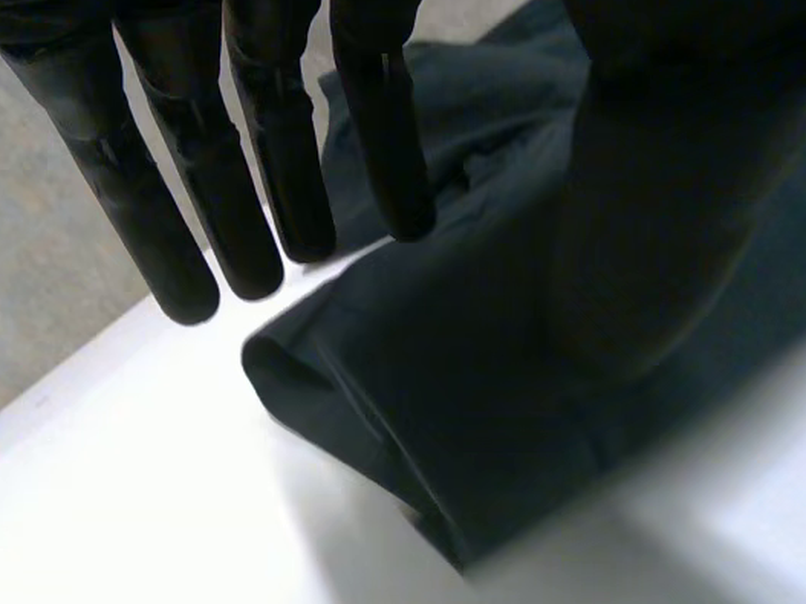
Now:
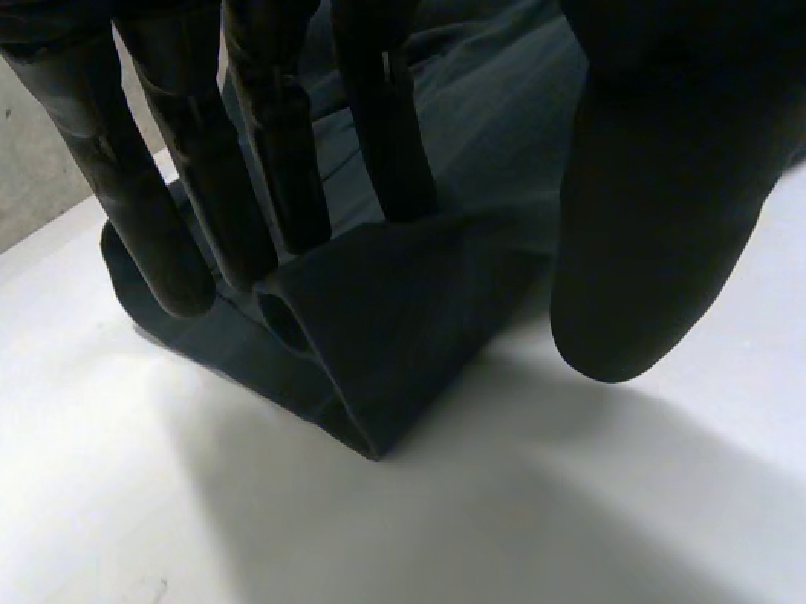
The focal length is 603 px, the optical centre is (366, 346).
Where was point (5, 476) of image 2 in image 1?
[180, 550]
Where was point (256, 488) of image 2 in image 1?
[409, 602]
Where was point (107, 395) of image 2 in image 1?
[261, 477]
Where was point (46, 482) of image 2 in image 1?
[218, 563]
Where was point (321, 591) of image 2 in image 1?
out of view
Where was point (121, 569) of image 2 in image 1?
out of view
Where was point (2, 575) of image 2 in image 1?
out of view
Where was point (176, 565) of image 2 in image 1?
out of view
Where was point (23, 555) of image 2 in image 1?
out of view
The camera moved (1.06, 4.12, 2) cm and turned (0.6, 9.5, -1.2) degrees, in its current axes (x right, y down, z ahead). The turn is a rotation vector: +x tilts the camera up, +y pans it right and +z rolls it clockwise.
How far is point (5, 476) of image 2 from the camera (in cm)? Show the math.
Match in image 1: (180, 550)
Lens distortion: small
With the camera's turn undone = (180, 550) rotated by (-0.6, -9.5, 1.2) degrees = (58, 566)
Shift in y = 566 − 476 = 90 px
Pixels from centre = 566 − 346 = 220 px
Depth = (focal length × move down − pixels from centre × move ahead) / shift = (603 × 4.12 − 220 × 2) / 90 = (2484.36 − 440) / 90 = 2044.36 / 90 = 22.7 cm
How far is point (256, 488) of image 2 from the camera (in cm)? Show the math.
Match in image 1: (409, 602)
Lens distortion: small
With the camera's turn undone = (409, 602) rotated by (-0.6, -9.5, 1.2) degrees = (303, 610)
Shift in y = 610 − 488 = 122 px
Pixels from centre = 610 − 346 = 264 px
Depth = (focal length × move down − pixels from centre × move ahead) / shift = (603 × 4.12 − 264 × 2) / 122 = (2484.36 − 528) / 122 = 1956.36 / 122 = 16.0 cm
